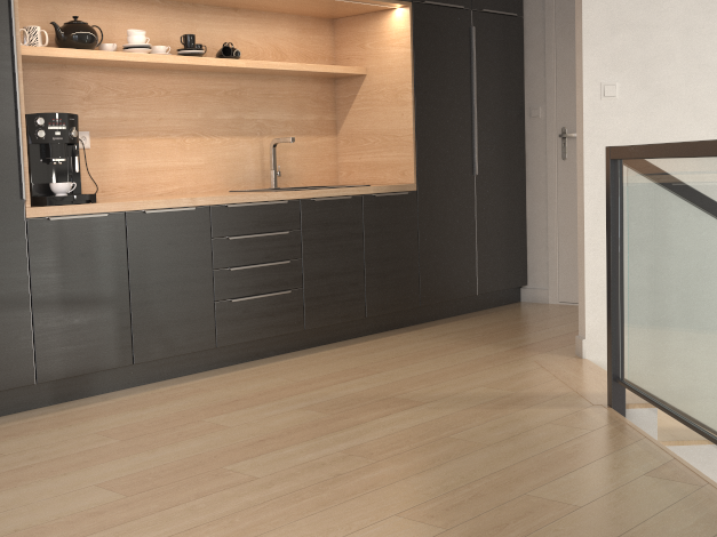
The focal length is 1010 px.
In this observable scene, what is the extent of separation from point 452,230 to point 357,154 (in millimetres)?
745

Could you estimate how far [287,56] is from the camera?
19.7 ft

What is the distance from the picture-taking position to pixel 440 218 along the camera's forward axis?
20.4 ft

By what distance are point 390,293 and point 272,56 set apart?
5.05 feet

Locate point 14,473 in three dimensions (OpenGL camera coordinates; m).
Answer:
(-1.13, -0.68, -3.26)

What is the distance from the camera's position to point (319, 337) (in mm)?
5506

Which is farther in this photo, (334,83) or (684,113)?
(334,83)

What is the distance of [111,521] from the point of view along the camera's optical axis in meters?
2.80

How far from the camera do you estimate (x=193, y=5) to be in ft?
17.8

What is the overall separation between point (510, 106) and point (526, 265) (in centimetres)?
107

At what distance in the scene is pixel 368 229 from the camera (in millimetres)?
5702

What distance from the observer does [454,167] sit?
20.7 feet

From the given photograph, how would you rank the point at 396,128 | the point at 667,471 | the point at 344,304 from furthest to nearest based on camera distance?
the point at 396,128, the point at 344,304, the point at 667,471

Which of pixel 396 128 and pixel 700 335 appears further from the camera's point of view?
pixel 396 128

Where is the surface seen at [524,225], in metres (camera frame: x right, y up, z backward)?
(1.11, 0.29, -6.94)

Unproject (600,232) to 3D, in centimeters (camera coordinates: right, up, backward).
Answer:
(114, 17, -493)

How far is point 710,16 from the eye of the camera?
16.0ft

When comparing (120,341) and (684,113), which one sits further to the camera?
(684,113)

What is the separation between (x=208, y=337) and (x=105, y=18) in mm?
1687

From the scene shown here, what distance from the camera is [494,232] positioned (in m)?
6.67

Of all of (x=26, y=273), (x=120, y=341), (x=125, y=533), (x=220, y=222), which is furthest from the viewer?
(x=220, y=222)

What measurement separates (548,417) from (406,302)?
7.19 feet

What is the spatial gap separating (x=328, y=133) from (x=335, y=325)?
1.35 metres
